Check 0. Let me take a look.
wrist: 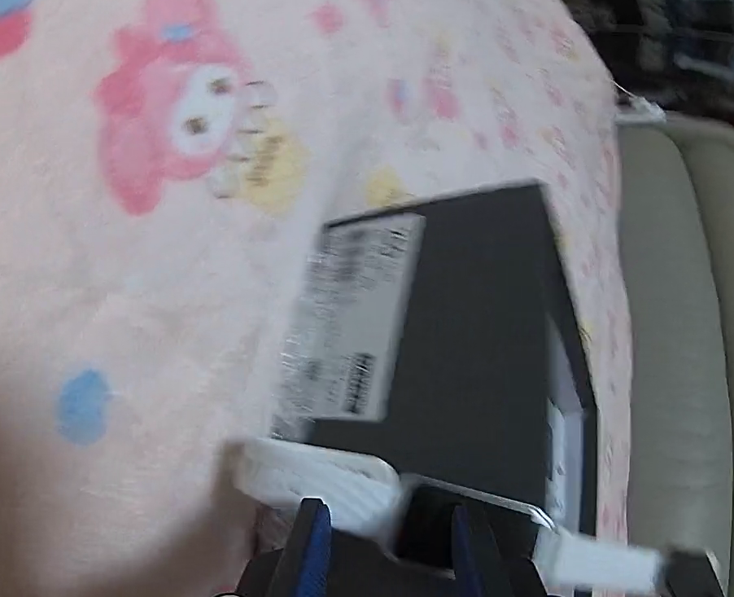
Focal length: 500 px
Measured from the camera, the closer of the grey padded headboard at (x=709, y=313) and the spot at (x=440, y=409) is the spot at (x=440, y=409).
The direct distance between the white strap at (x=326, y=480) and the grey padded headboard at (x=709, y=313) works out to 43 inches.
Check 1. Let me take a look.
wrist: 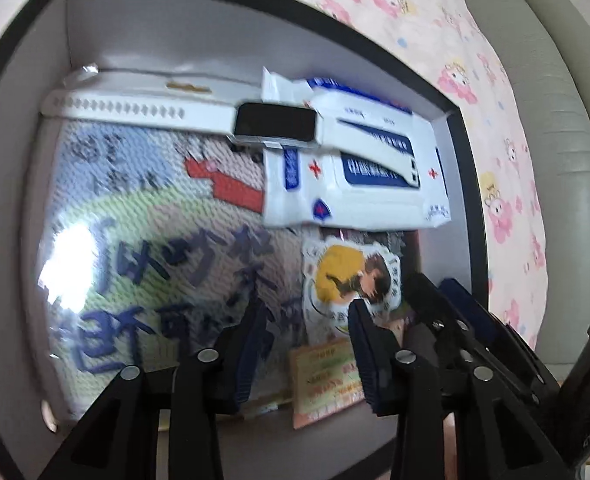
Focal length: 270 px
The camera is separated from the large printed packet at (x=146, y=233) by 5 inches.
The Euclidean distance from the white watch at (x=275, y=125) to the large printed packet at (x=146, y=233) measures 3 inches.
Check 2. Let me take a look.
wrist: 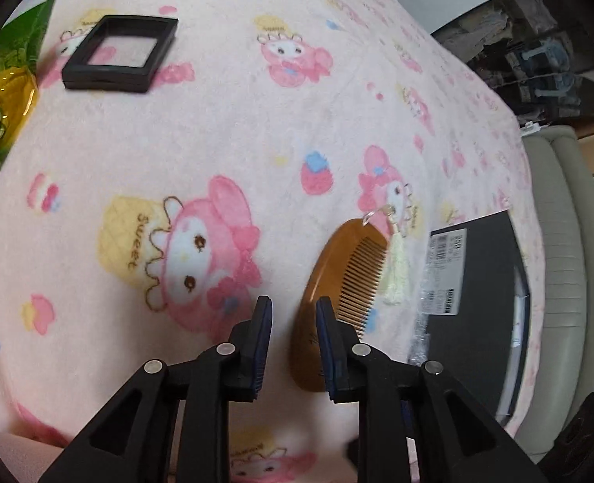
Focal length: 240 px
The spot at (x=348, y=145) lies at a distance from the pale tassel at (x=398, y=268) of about 4 inches.
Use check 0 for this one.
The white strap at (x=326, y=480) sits 5 inches from the camera.
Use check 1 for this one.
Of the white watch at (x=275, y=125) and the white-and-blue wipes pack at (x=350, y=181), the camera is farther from the white-and-blue wipes pack.
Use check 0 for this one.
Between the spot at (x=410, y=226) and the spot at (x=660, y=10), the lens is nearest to the spot at (x=410, y=226).
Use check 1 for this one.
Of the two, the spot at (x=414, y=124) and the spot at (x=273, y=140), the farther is the spot at (x=414, y=124).
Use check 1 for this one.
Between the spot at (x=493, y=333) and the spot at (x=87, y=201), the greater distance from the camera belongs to the spot at (x=493, y=333).
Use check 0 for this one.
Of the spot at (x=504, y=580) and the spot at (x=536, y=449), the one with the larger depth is the spot at (x=536, y=449).
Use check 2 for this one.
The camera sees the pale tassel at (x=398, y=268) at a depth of 7 inches.
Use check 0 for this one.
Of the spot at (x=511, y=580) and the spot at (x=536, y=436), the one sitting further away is the spot at (x=536, y=436).
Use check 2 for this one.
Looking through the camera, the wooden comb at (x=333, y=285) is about 6 inches away.
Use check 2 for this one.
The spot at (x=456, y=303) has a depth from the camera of 7 inches.
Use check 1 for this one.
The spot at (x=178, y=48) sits 4 inches from the camera.
